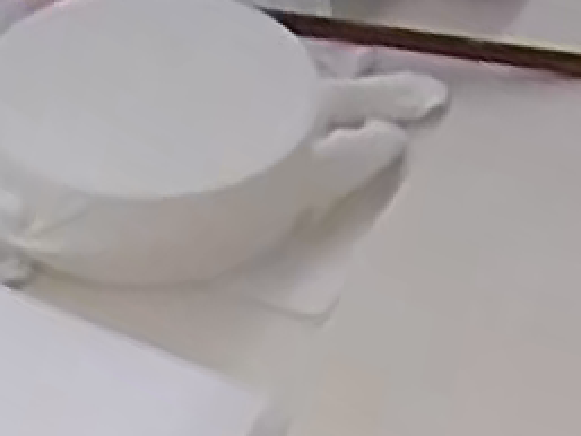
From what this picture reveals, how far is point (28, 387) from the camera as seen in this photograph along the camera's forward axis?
37.6 cm

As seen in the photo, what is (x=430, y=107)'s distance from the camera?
1.492 feet

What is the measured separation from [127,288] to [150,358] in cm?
2.7

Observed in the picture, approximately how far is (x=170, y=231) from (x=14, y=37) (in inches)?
3.53

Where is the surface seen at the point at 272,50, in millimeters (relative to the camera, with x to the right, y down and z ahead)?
(-5, -50, 420)

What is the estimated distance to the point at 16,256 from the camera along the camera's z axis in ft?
1.244

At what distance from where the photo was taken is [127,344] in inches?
14.08

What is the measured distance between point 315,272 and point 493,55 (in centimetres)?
11.8

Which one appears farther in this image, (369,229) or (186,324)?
(369,229)

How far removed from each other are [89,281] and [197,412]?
0.048m

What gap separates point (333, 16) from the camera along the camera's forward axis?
1.493 feet

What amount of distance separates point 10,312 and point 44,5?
11.2 cm

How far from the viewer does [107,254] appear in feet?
1.235

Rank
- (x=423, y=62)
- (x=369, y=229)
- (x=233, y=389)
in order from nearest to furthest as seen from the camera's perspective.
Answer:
(x=233, y=389) → (x=369, y=229) → (x=423, y=62)

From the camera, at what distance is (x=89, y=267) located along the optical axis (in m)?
0.379

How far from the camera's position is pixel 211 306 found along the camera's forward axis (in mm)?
371

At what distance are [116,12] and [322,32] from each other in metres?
0.067

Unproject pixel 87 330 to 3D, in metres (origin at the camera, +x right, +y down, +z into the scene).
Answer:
(-0.052, 0.029, 0.361)

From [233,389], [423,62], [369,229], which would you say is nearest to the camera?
[233,389]

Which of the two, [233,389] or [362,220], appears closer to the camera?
[233,389]

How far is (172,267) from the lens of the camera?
0.375 metres

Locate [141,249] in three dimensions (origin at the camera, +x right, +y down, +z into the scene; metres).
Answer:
(-0.040, 0.008, 0.376)

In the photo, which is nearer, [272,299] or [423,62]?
[272,299]
